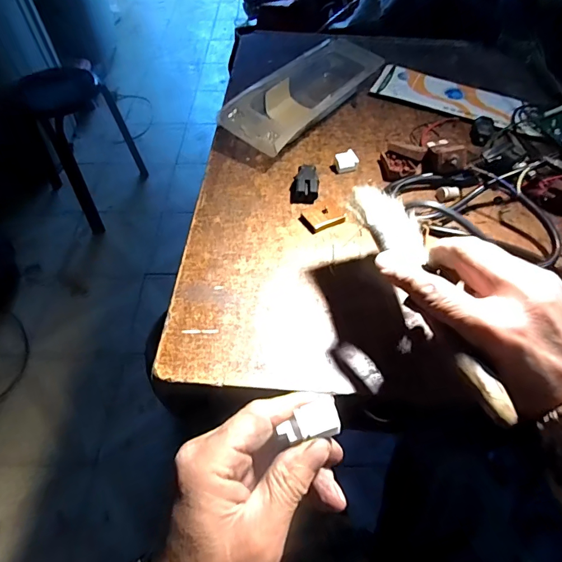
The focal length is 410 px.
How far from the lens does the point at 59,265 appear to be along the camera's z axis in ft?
4.699

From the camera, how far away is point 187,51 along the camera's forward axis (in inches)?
94.79

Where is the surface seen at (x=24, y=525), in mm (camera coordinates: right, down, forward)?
(-605, 576, 976)

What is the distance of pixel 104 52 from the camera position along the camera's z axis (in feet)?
7.625

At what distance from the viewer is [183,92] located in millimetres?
2107

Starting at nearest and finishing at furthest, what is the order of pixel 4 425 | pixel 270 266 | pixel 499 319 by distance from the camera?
pixel 499 319 < pixel 270 266 < pixel 4 425

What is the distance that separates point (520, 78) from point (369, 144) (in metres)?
0.318

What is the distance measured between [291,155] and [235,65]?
0.248m

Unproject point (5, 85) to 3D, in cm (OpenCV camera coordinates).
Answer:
(-96.3, -68.3, 144.7)

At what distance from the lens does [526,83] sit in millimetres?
614

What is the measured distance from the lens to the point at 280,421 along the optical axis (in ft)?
0.761

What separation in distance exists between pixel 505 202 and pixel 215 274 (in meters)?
0.318

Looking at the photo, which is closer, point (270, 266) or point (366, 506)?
point (270, 266)

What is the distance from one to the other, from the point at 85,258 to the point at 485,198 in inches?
52.90

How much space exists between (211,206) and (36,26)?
170.8 centimetres

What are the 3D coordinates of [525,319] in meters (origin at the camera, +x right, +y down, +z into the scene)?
(0.139, 0.022, 0.236)

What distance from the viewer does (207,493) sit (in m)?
0.206

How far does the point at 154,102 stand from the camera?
207.7cm

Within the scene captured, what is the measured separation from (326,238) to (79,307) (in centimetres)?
115.9

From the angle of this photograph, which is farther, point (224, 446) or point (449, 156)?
point (449, 156)

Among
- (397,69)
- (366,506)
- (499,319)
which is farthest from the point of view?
(366,506)

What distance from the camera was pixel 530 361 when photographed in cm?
24.1

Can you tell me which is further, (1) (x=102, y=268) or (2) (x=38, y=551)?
(1) (x=102, y=268)
